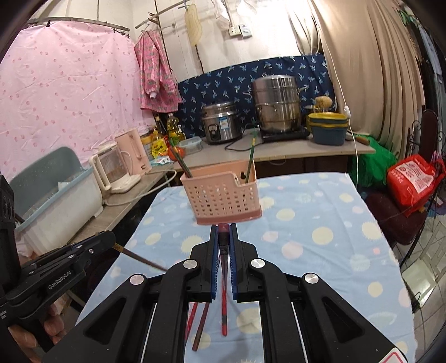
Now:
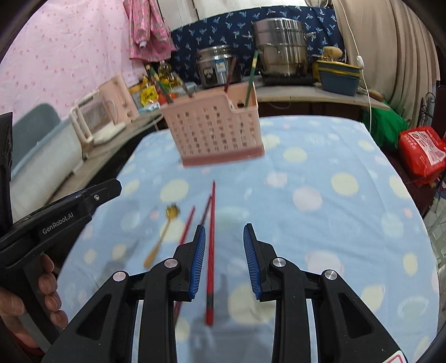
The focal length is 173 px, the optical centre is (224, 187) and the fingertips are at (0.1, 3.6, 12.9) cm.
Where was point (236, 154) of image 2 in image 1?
[240, 216]
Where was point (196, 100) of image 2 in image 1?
[210, 177]
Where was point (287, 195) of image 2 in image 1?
[277, 248]
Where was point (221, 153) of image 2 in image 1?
[228, 216]
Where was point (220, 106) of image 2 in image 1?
[228, 182]
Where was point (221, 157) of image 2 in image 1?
[228, 219]
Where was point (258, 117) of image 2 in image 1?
[257, 184]
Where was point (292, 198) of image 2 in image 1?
[281, 250]
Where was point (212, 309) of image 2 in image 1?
[226, 324]
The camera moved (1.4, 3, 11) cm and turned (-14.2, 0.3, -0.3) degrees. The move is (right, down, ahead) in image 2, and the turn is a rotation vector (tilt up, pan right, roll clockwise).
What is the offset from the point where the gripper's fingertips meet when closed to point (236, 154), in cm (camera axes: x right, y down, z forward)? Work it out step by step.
In image 1: (240, 216)
Lens distortion: small
Without the rotation = (240, 216) rotated by (14.2, -0.3, 0.3) degrees = (239, 173)
Shift in y = 173 - 154 = 19 px
Pixels from centre = 173 - 187 = -14 px
Depth = (focal length * move down - pixels from centre * move ahead) / shift = (173 * 3 - (-14) * 11) / 19 = (519 - (-154)) / 19 = 673 / 19 = 35.4 cm
Right of the camera ~ 2.6 cm
Down from the camera ~ -6.9 cm
From the fingertips = (right, down, depth) - fingertips = (2.6, -6.9, 35.4) - (0.1, 3.6, 12.9) = (2.5, -10.5, 22.5) cm
Would the fingertips close on that exact spot? no
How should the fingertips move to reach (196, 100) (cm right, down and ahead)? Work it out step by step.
In image 1: (210, 177)
Lens distortion: too large to triangulate
Estimated depth ~ 27.7 cm
Right of the camera ~ -4.9 cm
Down from the camera ~ -15.4 cm
From the fingertips = (right, down, depth) - fingertips = (-4.9, -15.4, 27.7) - (0.1, 3.6, 12.9) = (-5.0, -19.0, 14.8) cm
Would the fingertips close on that exact spot? no
